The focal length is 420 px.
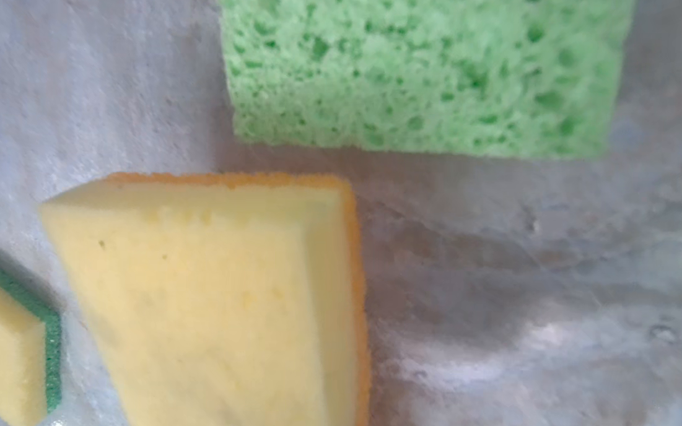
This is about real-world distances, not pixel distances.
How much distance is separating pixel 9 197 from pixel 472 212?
18.1 centimetres

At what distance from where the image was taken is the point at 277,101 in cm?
8.7

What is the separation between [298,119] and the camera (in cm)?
8.6

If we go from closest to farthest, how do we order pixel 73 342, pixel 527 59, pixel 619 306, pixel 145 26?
pixel 527 59 → pixel 619 306 → pixel 145 26 → pixel 73 342

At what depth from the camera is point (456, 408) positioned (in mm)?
115

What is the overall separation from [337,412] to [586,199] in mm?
64

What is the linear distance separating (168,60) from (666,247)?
0.409 feet

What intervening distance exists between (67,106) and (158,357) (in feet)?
0.306

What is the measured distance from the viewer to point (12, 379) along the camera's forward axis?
17.4cm

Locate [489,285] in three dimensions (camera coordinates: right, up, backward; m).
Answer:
(0.035, -0.017, -0.102)

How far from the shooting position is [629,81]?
0.265 feet

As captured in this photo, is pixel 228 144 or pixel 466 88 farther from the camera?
pixel 228 144

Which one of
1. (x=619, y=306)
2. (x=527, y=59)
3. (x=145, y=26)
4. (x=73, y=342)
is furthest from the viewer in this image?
(x=73, y=342)

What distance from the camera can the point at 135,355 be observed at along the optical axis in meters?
0.095

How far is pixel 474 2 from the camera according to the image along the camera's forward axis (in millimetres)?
68

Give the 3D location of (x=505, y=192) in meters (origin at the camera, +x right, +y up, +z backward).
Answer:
(0.035, 0.004, -0.094)

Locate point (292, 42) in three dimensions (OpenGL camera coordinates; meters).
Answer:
(-0.010, 0.030, -0.081)

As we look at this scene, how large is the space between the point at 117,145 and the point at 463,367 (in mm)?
123

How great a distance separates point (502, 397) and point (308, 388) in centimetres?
6.1

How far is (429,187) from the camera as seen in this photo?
100 mm

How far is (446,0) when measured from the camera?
69 mm

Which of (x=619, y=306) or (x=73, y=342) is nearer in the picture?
(x=619, y=306)

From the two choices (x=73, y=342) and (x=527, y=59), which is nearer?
(x=527, y=59)
